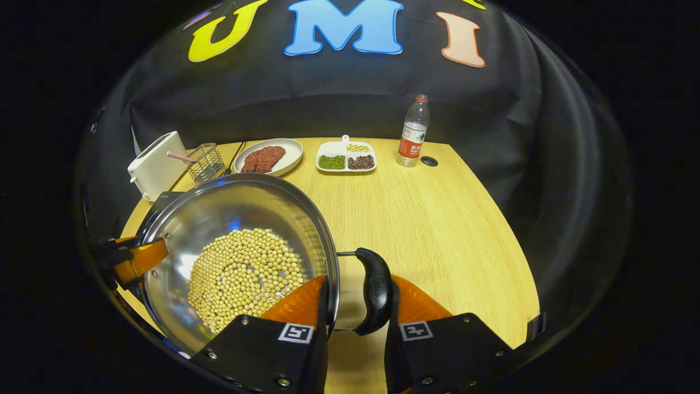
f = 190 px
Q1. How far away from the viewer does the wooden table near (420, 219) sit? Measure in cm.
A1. It's about 35.4cm away.

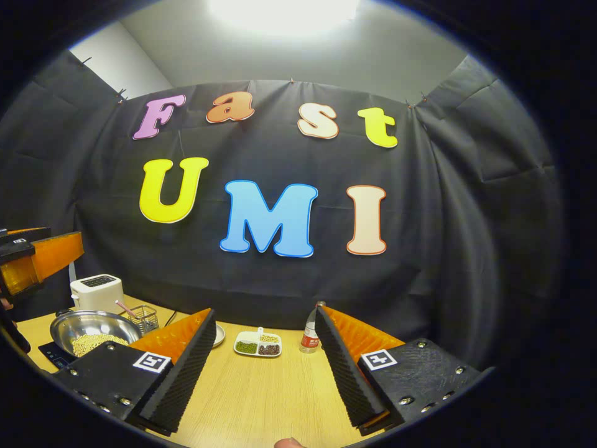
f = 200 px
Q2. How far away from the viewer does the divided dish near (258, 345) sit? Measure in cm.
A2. It's about 54.3cm away.

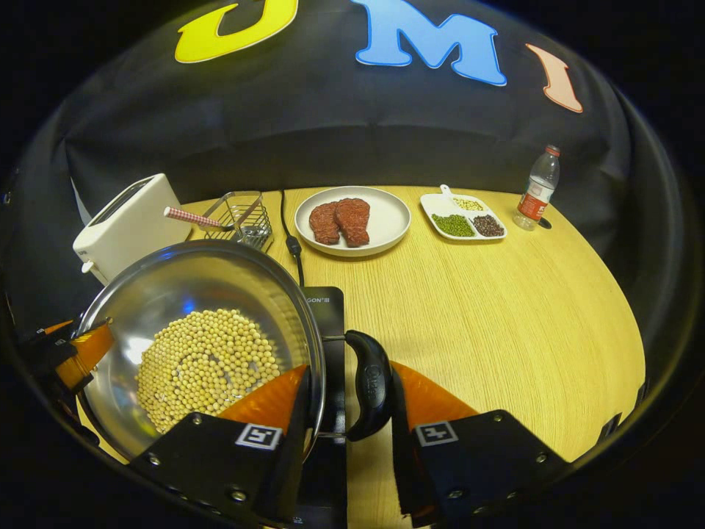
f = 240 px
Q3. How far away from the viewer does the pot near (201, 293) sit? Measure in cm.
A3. It's about 20.4cm away.

